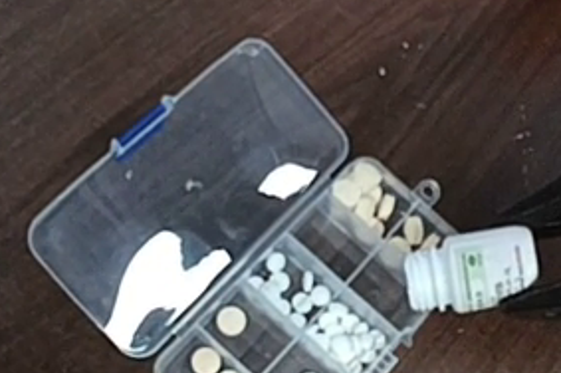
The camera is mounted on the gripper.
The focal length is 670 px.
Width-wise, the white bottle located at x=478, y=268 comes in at 2.7 cm.
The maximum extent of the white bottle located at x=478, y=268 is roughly 4.7 cm.
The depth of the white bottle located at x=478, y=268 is 23.1 cm.
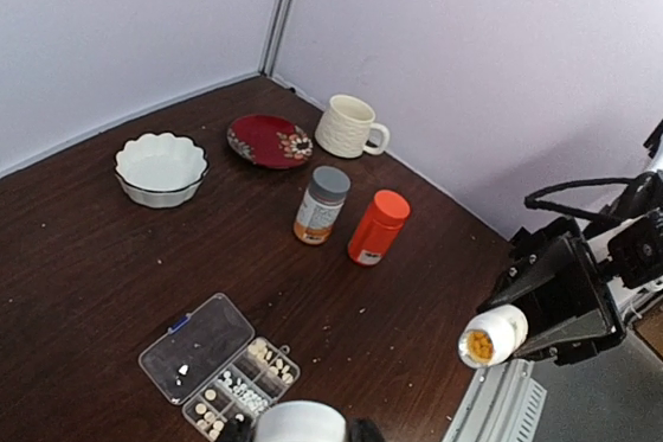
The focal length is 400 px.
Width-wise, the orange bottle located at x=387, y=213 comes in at 5.1 cm.
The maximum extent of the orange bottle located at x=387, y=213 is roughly 11.2 cm.
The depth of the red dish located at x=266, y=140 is 71.3 cm.
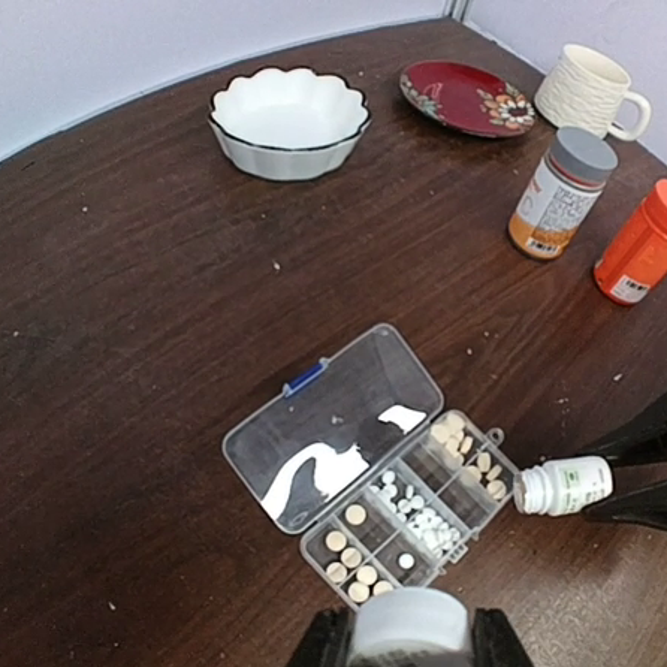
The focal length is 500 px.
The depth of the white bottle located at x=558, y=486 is 24.1 cm.
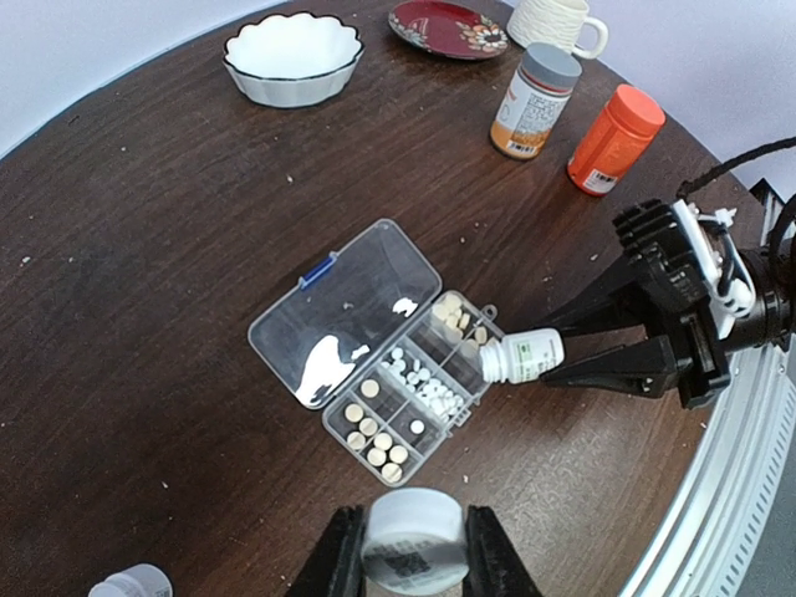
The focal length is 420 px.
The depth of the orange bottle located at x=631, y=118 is 29.4 cm.
